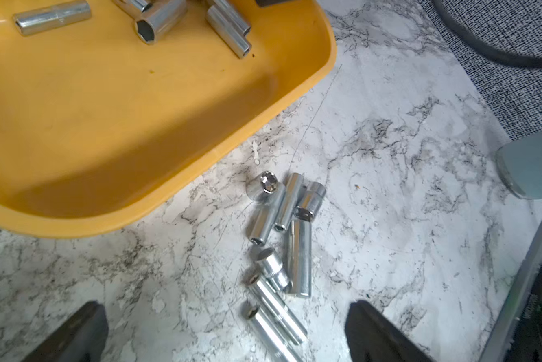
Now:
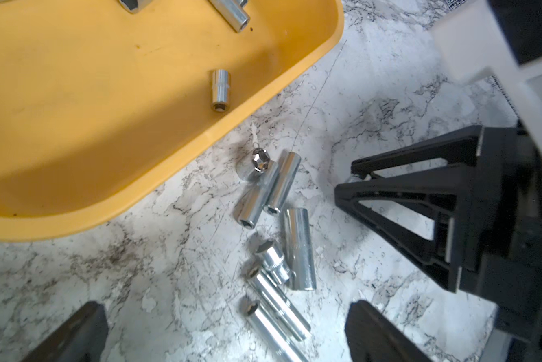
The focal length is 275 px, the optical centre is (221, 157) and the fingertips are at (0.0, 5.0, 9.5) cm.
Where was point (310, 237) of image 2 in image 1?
[308, 247]
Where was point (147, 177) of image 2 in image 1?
[159, 189]
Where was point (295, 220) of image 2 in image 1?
[296, 232]
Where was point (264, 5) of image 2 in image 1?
[264, 35]
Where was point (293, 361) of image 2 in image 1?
out of view
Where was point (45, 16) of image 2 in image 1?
[71, 45]
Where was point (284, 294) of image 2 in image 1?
[282, 300]
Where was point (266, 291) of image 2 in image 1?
[266, 297]
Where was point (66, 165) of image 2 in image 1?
[88, 177]
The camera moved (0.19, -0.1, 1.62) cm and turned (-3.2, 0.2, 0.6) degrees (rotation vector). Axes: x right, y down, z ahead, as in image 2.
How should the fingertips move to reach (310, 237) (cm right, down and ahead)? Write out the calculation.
In image 1: (308, 247)
Lens distortion: small
Corrected for the turn = (308, 247) rotated by (3.2, -0.2, -0.6) degrees = (306, 229)
Parallax in y = 229 - 237 = -8 px, too small to triangulate
Estimated depth ~ 17.6 cm
Right of the camera ~ 5.7 cm
Down from the camera ~ 4.8 cm
From the fingertips = (right, down, depth) - fingertips = (5.7, 4.8, 17.6) - (0.0, 5.0, 9.5) = (5.7, -0.2, 8.1) cm
Would the fingertips close on that exact spot? no
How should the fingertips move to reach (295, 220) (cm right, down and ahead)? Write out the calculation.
In image 1: (296, 232)
Lens distortion: small
Corrected for the turn = (296, 232) rotated by (3.2, -0.2, -0.6) degrees = (295, 215)
Parallax in y = 215 - 220 = -5 px, too small to triangulate
Estimated depth ~ 17.4 cm
Right of the camera ~ 4.7 cm
Down from the camera ~ 3.8 cm
From the fingertips = (right, down, depth) - fingertips = (4.7, 3.8, 17.4) - (0.0, 5.0, 9.5) = (4.7, -1.2, 7.9) cm
Would the fingertips close on that exact spot? no
